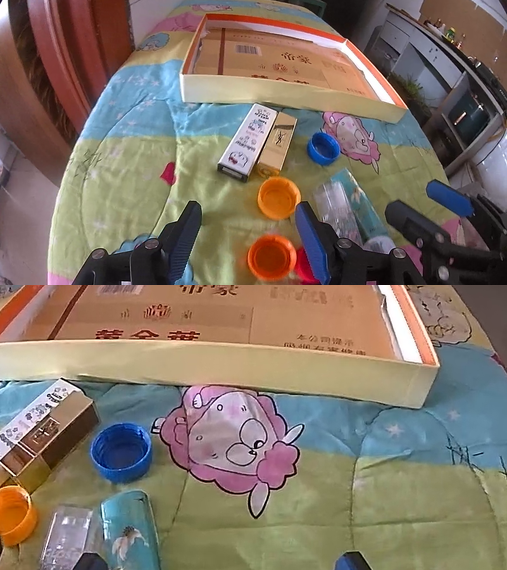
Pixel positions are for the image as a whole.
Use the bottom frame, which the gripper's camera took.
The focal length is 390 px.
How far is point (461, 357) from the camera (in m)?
0.249
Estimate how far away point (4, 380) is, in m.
0.243
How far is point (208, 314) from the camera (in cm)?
27.3
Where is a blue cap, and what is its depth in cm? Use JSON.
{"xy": [121, 452], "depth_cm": 19.6}
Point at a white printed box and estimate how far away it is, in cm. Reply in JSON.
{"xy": [18, 432], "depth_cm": 19.9}
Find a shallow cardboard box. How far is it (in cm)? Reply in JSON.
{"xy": [202, 375], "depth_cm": 22.0}
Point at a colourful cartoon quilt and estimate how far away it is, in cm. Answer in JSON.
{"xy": [354, 508], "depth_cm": 17.6}
